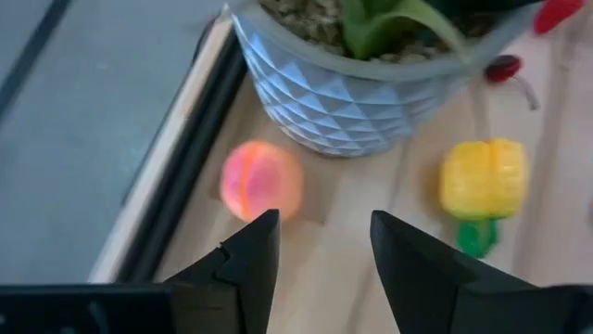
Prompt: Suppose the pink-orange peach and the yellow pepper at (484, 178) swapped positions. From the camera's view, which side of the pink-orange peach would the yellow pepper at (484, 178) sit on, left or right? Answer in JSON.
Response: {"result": "left"}

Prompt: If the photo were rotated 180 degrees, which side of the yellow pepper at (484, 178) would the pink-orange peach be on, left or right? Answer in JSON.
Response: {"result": "right"}

